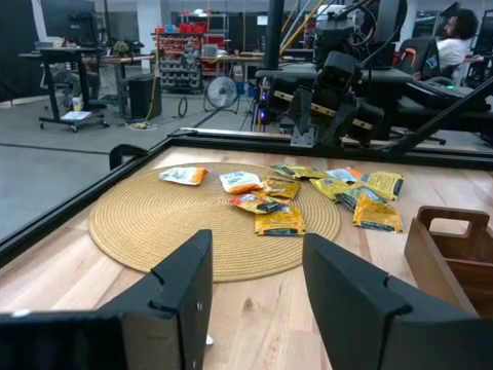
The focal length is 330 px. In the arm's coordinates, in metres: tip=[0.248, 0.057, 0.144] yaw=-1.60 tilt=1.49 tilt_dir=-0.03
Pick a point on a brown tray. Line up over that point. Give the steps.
Brown tray: pixel (467, 271)
Where the gripper would land: below the picture
Gap right in the picture ≈ 0.214 m
Gap up in the picture ≈ 0.161 m
Picture right, in the arm's axes = (cos(yaw), sin(yaw)) = (cos(-1.60), sin(-1.60)) = (-0.029, -1.000)
Picture up, in the arm's axes = (-sin(yaw), cos(yaw)) = (1.000, -0.029)
Move = gap right · picture right + gap up · picture up = 0.214 · (-0.029, -1.000) + 0.161 · (1.000, -0.029) = (0.155, -0.219) m
Goal = tip + move = (0.248, 0.057) + (0.155, -0.219) = (0.403, -0.162) m
Length of the move = √(0.155² + (-0.219)²) = 0.268 m
Lined up already (within 0.02 m)? 0.268 ≥ 0.02, so no
